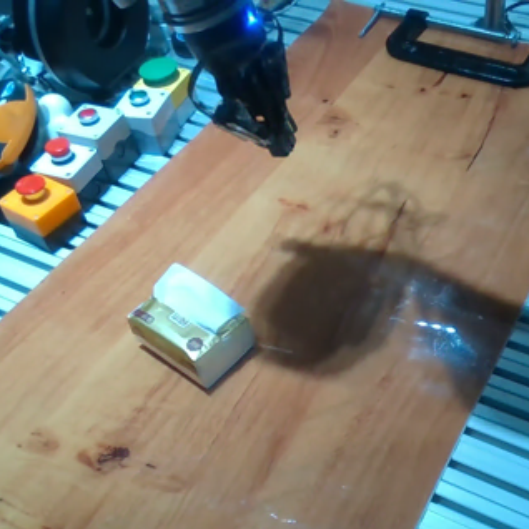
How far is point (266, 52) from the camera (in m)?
0.796
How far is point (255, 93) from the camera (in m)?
0.774
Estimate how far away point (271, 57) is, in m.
0.814
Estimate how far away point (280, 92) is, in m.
0.828
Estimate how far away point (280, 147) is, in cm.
83.6
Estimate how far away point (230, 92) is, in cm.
75.2
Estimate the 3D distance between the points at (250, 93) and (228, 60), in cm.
5.0
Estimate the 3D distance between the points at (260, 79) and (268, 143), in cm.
7.1
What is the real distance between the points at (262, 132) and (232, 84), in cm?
6.2
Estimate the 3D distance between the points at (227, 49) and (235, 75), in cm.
3.4
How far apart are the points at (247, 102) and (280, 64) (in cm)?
7.2
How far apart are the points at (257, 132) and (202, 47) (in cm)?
10.1
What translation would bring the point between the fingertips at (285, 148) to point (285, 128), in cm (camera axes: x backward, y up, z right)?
1.6, 1.9, 0.2
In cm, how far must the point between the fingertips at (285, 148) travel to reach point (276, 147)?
2.6
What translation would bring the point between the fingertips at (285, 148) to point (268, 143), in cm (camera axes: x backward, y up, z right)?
2.7, 0.0, -1.5
